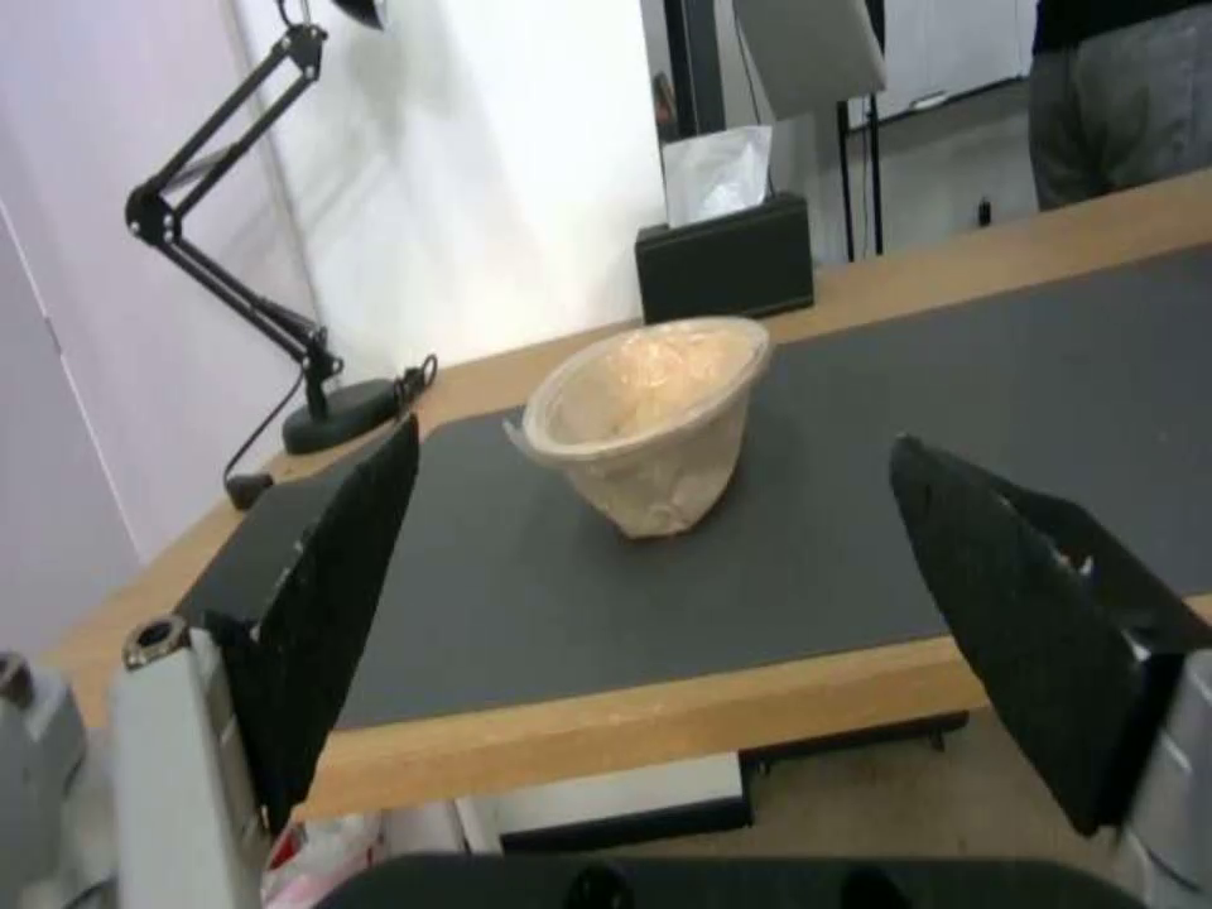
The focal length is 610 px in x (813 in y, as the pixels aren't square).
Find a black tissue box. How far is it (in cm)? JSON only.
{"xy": [742, 263], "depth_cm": 69.2}
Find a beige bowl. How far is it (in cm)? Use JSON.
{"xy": [658, 469], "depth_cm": 33.2}
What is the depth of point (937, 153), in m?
2.597
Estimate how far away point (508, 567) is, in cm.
40.1
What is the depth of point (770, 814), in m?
1.160
